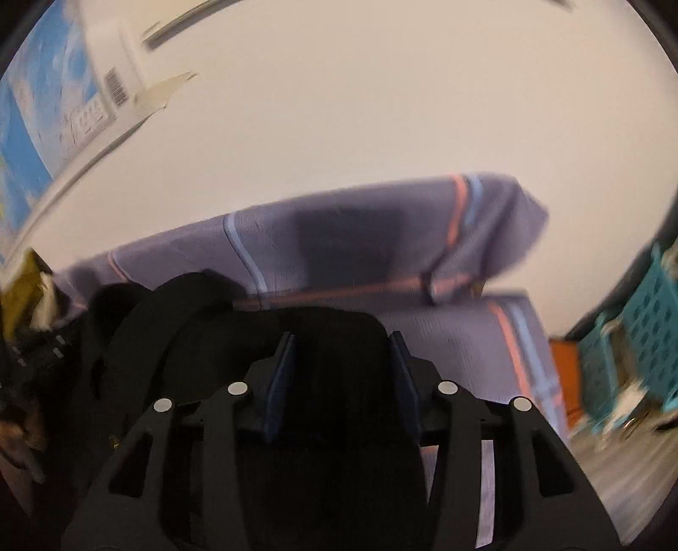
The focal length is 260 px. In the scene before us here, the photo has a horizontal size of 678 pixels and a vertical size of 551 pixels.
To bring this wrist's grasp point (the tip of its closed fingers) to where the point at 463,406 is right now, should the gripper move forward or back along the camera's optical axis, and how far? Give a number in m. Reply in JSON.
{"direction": "back", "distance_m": 0.063}

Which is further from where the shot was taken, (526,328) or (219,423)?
(526,328)

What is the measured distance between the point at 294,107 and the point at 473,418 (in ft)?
0.547

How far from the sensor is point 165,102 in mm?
112

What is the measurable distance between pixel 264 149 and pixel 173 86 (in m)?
0.078

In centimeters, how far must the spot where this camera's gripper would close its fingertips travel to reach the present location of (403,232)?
9.1

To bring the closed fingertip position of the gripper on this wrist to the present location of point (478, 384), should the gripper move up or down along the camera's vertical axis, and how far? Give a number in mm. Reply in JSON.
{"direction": "down", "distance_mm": 23}

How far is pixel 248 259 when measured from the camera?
19.1 cm

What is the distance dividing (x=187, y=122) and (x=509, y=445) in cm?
22.0

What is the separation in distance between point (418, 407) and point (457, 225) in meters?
0.133

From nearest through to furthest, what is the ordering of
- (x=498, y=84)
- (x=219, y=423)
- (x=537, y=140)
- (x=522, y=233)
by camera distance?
(x=219, y=423), (x=498, y=84), (x=537, y=140), (x=522, y=233)

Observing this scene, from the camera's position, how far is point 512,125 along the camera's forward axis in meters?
0.123

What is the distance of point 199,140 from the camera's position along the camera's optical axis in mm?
137

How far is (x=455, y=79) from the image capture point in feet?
0.353

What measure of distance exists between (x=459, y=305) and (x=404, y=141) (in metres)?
0.111

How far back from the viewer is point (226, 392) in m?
0.074

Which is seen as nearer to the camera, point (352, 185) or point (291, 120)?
point (291, 120)

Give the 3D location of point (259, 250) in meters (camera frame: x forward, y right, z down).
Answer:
(0.186, -0.058, -0.019)

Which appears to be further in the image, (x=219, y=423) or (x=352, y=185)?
(x=352, y=185)

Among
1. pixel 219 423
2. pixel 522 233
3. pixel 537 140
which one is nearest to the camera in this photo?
pixel 219 423

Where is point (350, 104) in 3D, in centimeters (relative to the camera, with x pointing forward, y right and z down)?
(12.6, 0.7, -9.8)

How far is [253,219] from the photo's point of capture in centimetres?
17.5

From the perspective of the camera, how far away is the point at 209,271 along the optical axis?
19.9 centimetres

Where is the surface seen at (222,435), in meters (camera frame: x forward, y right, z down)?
(0.056, -0.031, 0.042)

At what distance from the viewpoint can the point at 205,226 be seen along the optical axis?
18.0 centimetres

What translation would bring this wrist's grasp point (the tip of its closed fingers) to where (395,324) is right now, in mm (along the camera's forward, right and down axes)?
(29, 34, -7)

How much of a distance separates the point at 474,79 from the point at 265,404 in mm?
187
